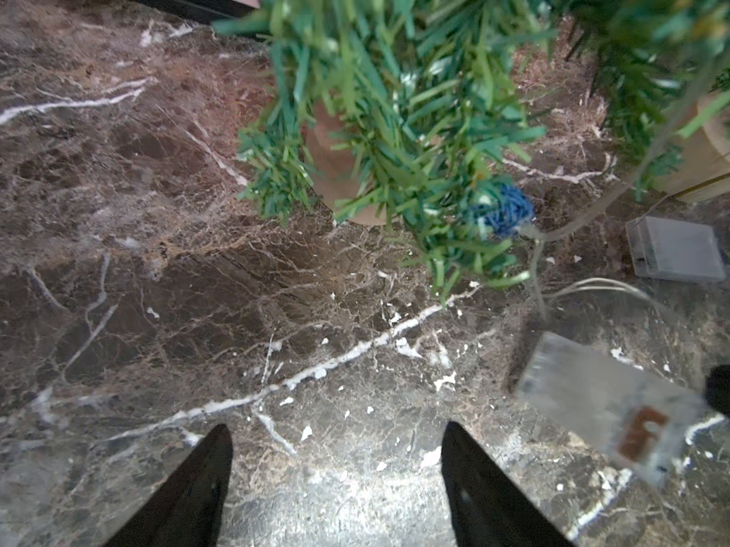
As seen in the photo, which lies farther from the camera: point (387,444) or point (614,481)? point (614,481)
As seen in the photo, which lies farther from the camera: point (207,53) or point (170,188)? point (207,53)
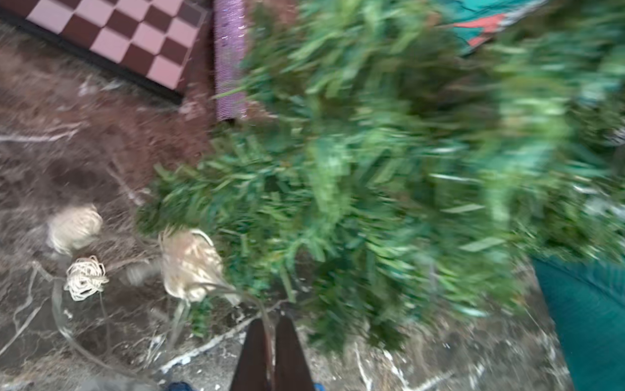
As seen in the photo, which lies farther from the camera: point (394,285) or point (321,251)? point (394,285)
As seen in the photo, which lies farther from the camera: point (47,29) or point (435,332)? point (435,332)
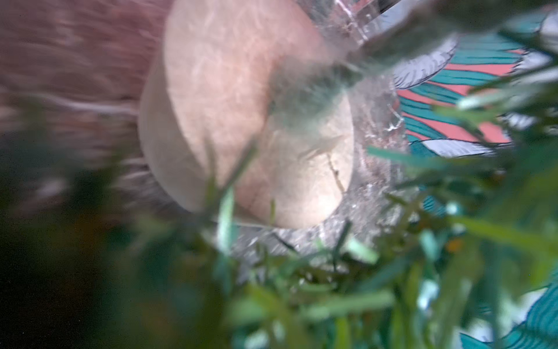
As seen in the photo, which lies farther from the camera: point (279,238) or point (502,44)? point (502,44)
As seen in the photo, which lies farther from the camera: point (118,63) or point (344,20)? point (344,20)
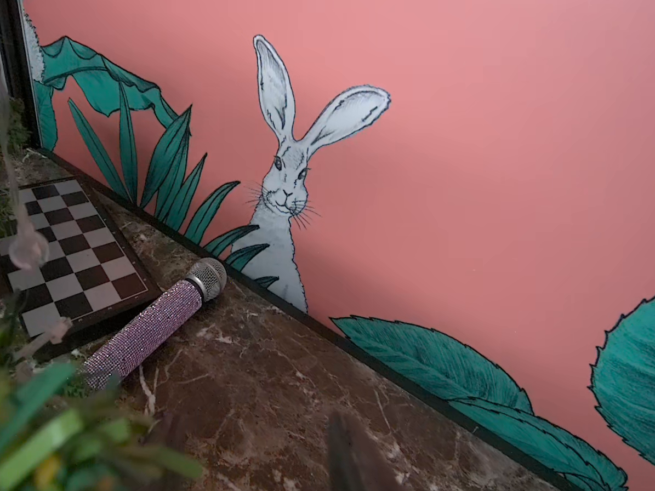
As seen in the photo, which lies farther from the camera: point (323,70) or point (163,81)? point (163,81)
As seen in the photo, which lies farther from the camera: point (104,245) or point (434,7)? point (104,245)
